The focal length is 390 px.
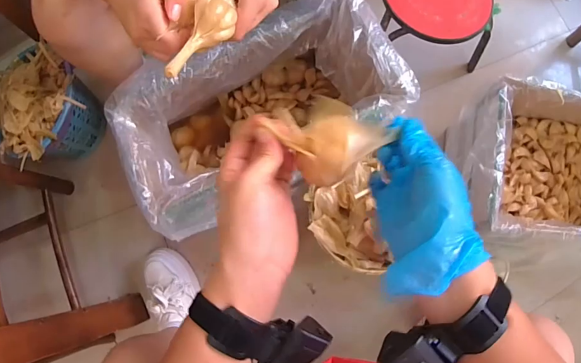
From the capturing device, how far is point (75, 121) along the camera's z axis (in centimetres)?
73.3

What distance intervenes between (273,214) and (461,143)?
49.0 centimetres

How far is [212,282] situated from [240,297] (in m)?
0.025

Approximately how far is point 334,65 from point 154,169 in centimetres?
34.8

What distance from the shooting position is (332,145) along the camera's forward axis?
0.311m

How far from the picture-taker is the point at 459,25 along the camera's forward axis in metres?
0.625

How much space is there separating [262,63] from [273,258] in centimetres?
40.7

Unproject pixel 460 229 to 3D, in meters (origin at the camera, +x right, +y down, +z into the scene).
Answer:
(0.116, 0.036, 0.250)

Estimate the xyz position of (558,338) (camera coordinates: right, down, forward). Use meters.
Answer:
(0.276, 0.181, 0.318)

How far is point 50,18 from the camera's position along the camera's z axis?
0.414 m

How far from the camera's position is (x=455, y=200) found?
26.1cm

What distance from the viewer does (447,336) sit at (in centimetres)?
24.5

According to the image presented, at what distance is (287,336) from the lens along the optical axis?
0.286 metres

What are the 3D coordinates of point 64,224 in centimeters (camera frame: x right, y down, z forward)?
(-53.8, 12.0, 81.5)

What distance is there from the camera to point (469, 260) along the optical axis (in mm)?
242

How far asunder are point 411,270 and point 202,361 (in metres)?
0.165

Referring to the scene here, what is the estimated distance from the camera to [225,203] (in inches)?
11.30
